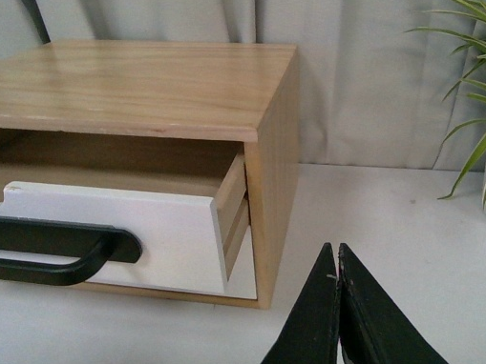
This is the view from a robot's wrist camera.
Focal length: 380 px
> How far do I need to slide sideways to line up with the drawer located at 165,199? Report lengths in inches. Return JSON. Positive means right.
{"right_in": -3.4}
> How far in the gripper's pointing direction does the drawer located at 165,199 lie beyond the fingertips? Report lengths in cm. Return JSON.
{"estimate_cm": 11.1}
